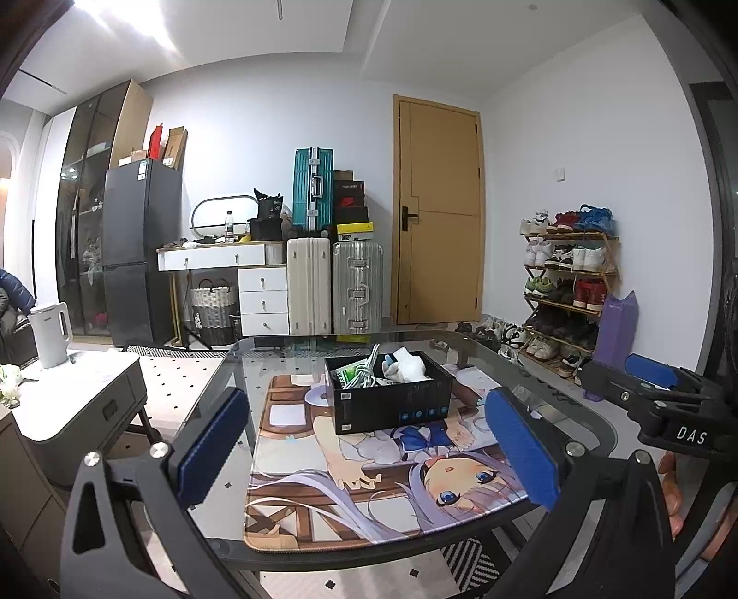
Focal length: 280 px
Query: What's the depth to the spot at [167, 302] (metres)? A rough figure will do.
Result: Approximately 1.79 m
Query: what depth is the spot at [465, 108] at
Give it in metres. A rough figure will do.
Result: Approximately 2.18 m
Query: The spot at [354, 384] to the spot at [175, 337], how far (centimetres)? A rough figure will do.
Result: Approximately 209 cm
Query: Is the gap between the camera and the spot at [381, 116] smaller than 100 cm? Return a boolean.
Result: False
